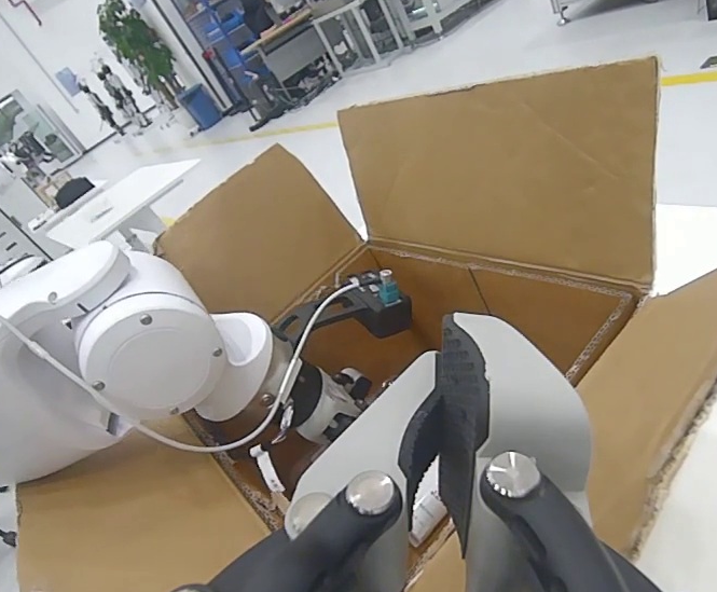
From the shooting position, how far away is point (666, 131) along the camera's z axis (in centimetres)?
187.9

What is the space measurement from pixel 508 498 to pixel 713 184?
1.834 metres

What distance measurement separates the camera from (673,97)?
2.044 metres

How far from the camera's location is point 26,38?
655.2cm

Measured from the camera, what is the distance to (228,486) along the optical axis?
33.8 cm

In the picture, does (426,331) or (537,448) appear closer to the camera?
(537,448)

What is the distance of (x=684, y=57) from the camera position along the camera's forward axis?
7.469ft

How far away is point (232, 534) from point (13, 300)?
7.17 inches

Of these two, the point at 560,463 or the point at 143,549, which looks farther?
the point at 143,549

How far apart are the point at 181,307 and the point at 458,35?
16.696 ft

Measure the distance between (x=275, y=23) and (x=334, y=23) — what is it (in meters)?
0.621

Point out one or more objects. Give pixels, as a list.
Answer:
- box [500, 173]

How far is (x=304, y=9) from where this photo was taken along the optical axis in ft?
17.514

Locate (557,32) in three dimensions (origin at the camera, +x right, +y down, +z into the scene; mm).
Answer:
(1299, -1752, 3443)

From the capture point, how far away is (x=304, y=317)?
0.427 metres

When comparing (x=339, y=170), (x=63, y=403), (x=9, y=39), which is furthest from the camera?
(x=9, y=39)

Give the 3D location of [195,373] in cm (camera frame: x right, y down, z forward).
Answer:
(-9.9, 4.9, 33.0)

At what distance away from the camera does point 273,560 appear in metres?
0.072
